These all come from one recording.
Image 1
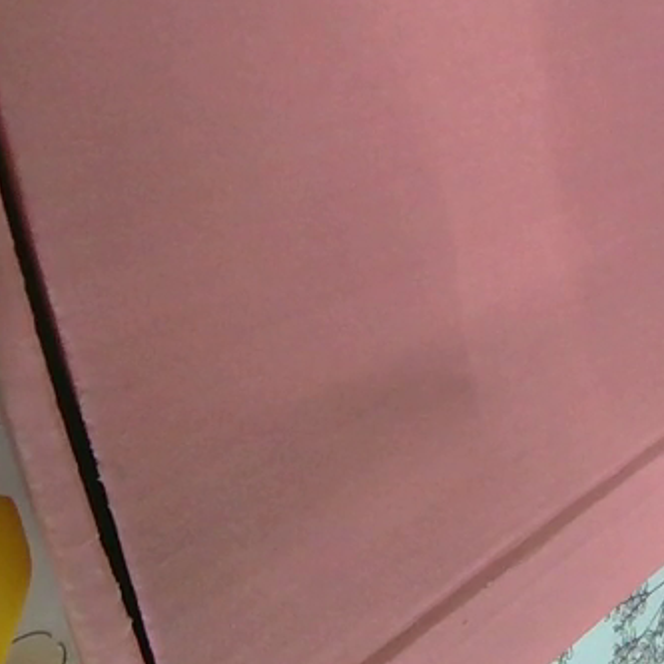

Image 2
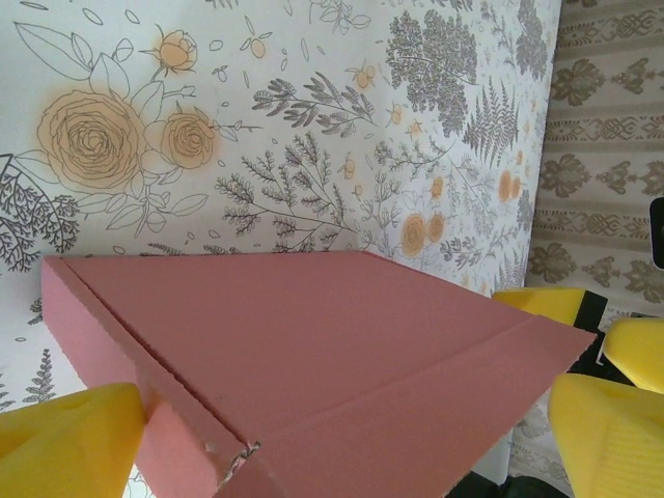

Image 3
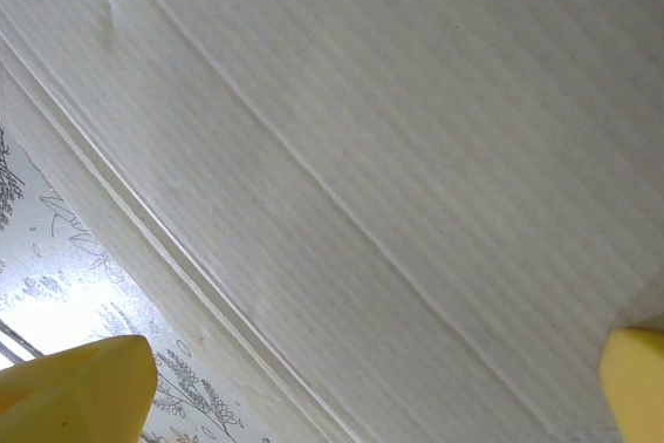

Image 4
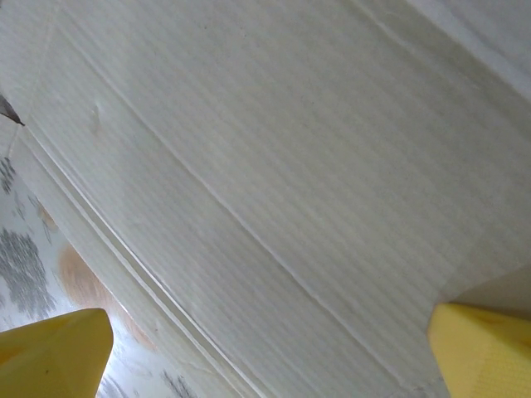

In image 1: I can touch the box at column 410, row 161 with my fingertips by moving 0mm to the left, 38mm up and 24mm forward.
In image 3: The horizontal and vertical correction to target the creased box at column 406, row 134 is 6mm to the right and 40mm up.
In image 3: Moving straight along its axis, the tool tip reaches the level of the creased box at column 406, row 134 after 21mm.
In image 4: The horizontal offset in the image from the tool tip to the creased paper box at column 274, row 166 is 1mm to the right.
